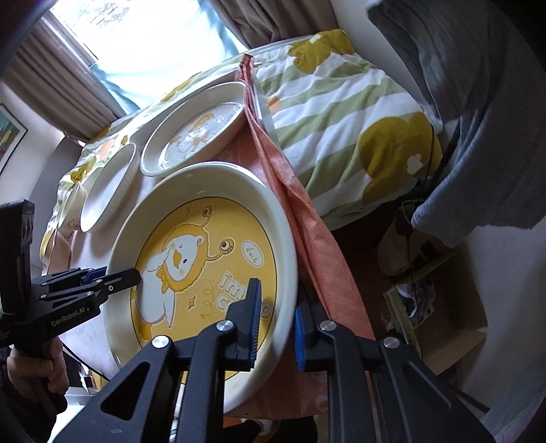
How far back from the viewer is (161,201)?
0.609ft

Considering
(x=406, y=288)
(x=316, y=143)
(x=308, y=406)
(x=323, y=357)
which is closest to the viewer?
(x=323, y=357)

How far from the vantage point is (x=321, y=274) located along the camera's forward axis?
4.34 inches

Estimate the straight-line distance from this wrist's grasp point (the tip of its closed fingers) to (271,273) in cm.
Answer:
1.1

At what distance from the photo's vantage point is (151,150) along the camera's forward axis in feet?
0.837

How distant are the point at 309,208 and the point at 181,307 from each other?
0.408 feet

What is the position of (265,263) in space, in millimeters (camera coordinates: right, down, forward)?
(-5, 21, 138)

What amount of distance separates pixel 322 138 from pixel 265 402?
459 millimetres

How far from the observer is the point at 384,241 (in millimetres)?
605

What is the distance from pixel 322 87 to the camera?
468 millimetres

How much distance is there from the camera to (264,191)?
4.89 inches

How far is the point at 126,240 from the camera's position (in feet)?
0.595

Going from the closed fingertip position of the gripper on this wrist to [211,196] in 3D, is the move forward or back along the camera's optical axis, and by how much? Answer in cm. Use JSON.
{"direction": "forward", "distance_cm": 4.9}

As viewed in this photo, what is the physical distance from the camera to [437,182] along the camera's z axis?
14.93 inches

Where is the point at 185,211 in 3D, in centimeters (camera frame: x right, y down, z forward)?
(-8.4, -2.0, 18.7)

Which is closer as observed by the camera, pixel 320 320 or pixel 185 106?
pixel 320 320

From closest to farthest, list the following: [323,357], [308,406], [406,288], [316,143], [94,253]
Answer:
[323,357] < [308,406] < [94,253] < [316,143] < [406,288]

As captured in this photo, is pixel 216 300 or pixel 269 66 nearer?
pixel 216 300

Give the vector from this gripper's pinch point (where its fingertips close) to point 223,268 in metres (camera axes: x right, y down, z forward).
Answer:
(-0.038, -0.010, 0.021)

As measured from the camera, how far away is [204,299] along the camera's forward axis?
0.477ft

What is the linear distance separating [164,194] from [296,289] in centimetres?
15.8

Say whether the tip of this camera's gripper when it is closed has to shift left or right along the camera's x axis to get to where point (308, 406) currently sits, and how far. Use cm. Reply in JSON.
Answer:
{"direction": "right", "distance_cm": 2.1}

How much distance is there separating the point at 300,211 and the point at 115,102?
6.124 feet

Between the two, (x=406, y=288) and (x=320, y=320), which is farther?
(x=406, y=288)

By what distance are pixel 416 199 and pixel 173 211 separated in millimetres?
552

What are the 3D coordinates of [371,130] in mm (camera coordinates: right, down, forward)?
(206, -215, 367)

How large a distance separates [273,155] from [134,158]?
0.844 feet
